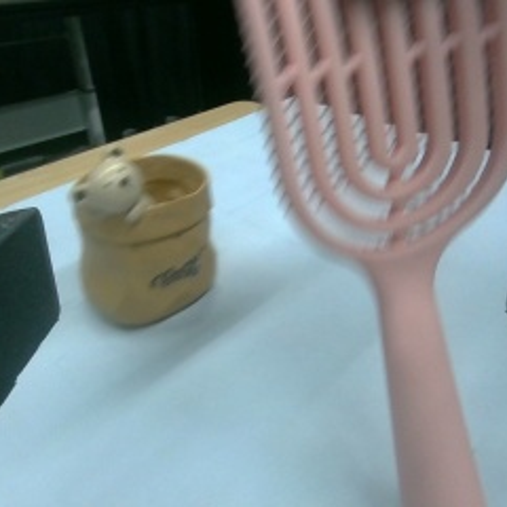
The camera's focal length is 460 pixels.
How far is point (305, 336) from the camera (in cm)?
27.1
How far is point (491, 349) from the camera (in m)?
0.265
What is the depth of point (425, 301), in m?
0.143
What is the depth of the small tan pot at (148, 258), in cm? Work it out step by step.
Physical size ≈ 7.1 cm
Edges: (82, 246), (209, 234)
Size in pixels = √((209 - 82)² + (246 - 234)²) = 128 px
Depth = focal length · physical size / size in pixels = 460 · 7.1 / 128 = 25.5 cm
